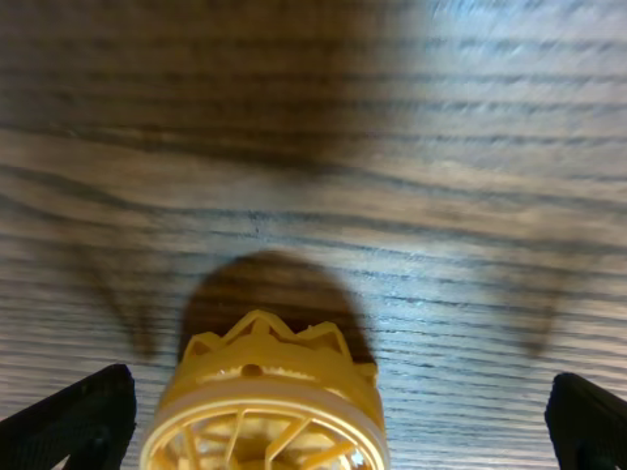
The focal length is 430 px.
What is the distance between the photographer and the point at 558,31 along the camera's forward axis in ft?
0.216

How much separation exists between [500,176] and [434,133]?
0.016 m

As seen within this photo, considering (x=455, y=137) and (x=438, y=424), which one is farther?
(x=438, y=424)

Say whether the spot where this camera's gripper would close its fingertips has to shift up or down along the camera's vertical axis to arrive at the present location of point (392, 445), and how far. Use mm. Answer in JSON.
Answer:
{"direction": "down", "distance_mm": 25}

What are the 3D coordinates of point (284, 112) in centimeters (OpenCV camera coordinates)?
(-0.5, -2.1, 7.5)

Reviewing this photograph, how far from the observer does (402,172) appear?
0.079 meters

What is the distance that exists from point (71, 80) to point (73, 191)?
0.83 inches

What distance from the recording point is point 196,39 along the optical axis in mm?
70

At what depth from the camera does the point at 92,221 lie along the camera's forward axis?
0.088m

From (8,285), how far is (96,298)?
0.73 inches

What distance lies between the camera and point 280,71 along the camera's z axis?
7.2 centimetres

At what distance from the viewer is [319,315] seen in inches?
3.79

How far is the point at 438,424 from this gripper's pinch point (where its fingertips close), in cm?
3.7

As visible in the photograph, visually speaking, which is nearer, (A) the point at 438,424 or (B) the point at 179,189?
(B) the point at 179,189

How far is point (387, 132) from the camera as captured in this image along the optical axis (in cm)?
7.6

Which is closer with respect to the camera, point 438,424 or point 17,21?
point 17,21

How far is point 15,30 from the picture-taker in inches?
2.82

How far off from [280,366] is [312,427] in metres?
0.013

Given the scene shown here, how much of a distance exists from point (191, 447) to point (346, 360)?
0.115 ft

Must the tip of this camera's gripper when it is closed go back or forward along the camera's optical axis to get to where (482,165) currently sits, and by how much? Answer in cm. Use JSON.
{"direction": "back", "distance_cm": 1.8}

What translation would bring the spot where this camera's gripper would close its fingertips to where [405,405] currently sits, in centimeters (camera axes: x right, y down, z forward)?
(1.8, 1.1, 1.4)

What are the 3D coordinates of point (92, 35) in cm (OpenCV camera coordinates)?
(-3.6, -3.2, 7.1)

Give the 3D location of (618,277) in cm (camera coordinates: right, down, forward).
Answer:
(6.6, 0.9, 8.7)

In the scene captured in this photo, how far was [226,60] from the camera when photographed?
2.82 inches

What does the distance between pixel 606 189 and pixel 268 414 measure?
0.078 m
